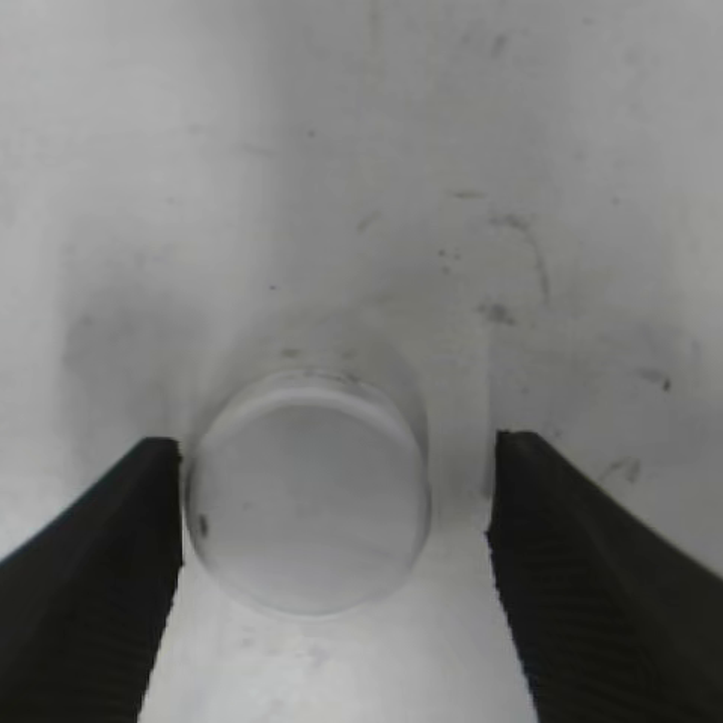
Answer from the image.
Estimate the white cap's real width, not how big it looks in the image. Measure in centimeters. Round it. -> 4 centimetres
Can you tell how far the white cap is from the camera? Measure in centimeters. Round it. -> 11 centimetres
